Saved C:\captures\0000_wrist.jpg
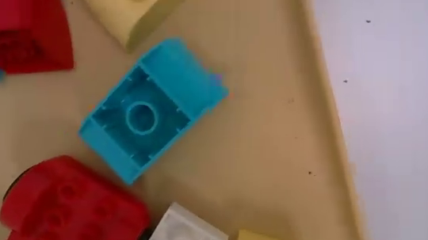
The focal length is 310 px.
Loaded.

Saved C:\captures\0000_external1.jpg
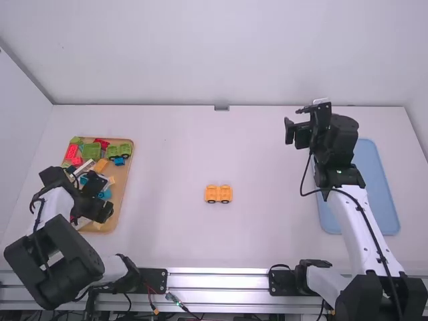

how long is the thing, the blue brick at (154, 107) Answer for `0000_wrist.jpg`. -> Roughly 58 millimetres.
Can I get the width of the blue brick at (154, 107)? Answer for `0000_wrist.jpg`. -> Somewhere near 32 millimetres.
